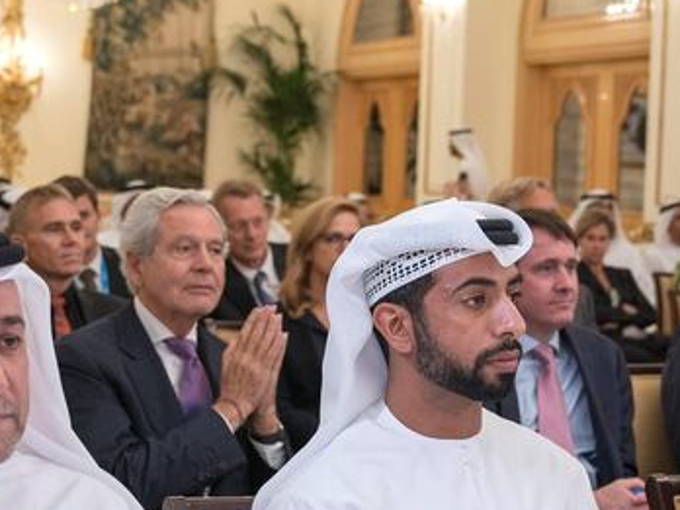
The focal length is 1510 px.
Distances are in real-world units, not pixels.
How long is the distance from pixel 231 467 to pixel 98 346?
0.52 metres

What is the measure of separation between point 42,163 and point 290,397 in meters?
11.5

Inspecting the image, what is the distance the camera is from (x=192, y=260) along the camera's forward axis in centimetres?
396

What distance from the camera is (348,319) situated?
2596mm

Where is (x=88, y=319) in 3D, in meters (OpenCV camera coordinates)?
(-0.88, 0.23, 5.29)

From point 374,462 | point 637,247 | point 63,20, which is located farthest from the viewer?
point 63,20

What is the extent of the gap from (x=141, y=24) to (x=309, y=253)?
11.4 meters

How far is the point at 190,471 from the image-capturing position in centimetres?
343

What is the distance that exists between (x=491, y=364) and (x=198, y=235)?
1640 mm

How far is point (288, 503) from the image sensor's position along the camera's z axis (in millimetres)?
2425

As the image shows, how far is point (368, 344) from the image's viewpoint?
262 centimetres

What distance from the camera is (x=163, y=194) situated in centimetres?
425

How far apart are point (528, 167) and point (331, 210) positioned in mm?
9034

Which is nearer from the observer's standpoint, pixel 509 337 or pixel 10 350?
pixel 10 350

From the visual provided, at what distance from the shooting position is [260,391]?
3645 millimetres

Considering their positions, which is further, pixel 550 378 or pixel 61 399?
pixel 550 378

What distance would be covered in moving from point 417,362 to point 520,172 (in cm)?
1120

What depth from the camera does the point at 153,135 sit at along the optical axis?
15.8 meters

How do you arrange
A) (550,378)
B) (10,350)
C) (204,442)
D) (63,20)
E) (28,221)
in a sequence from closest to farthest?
(10,350), (204,442), (550,378), (28,221), (63,20)

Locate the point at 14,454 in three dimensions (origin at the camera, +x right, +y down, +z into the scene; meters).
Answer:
(-0.48, 0.29, 2.20)

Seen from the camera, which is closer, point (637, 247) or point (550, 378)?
point (550, 378)

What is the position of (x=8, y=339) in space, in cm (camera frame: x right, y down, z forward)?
(-45, 11, 205)

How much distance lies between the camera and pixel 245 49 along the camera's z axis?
1622cm
